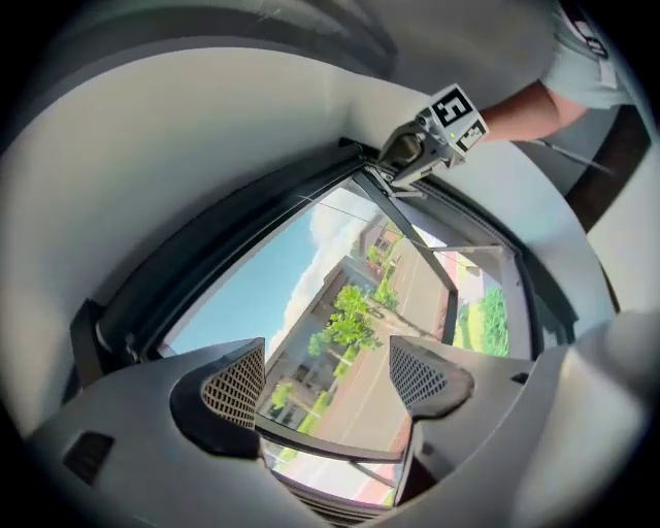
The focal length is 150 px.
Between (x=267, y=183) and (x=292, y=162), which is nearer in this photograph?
(x=267, y=183)

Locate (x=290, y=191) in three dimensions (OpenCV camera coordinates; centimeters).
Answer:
(-9.3, -16.7, 32.9)

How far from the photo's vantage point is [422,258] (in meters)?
0.65

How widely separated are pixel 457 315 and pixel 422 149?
2.362 feet

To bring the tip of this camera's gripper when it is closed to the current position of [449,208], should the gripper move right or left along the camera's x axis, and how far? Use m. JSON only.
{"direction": "right", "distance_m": 0.429}

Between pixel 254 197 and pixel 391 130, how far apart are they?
54.0 cm

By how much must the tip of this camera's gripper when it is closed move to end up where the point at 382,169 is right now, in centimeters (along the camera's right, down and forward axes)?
(18.6, -41.7, 41.7)

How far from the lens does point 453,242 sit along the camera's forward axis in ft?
1.91

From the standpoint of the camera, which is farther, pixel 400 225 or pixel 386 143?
pixel 400 225

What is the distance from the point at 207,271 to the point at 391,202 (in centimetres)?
64.0

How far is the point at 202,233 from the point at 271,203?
145 mm

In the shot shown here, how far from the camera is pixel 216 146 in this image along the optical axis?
216mm

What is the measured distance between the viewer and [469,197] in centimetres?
44.2

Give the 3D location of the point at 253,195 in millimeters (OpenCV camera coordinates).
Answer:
(-155, -138, 277)

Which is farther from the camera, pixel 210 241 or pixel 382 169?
pixel 382 169

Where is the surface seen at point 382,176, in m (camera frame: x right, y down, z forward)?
(0.200, -0.346, 0.549)

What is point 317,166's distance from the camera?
1.281ft

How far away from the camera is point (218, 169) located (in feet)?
0.82

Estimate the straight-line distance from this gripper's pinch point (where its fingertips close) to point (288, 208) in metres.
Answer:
0.29

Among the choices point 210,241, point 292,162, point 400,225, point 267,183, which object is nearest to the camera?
point 210,241

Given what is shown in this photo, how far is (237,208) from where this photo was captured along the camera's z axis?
254 millimetres

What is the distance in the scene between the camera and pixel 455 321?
57.4cm

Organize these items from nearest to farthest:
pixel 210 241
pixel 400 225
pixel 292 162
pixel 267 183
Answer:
1. pixel 210 241
2. pixel 267 183
3. pixel 292 162
4. pixel 400 225

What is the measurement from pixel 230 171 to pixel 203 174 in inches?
2.51

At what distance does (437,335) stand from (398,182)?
25.26 inches

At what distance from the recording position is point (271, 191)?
0.30 meters
